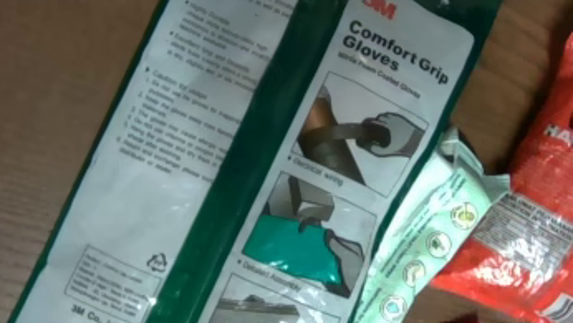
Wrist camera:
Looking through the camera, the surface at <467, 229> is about 24.8 centimetres away.
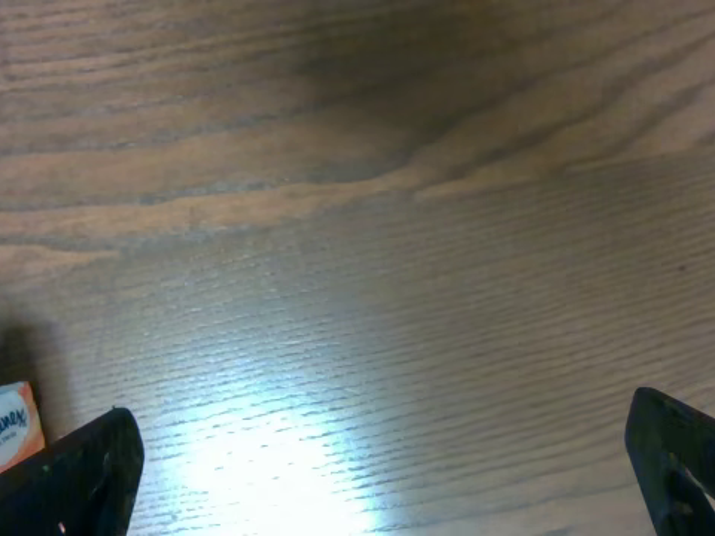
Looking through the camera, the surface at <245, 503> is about 23.7 centimetres away.
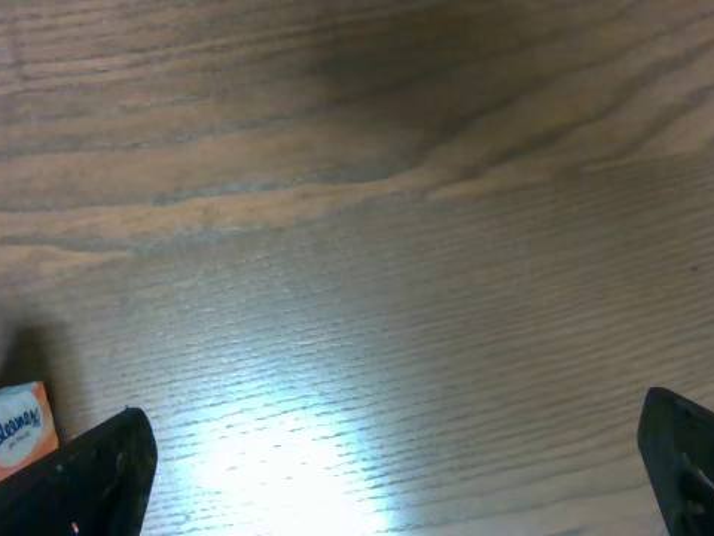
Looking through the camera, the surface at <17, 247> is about 22.5 centimetres away.
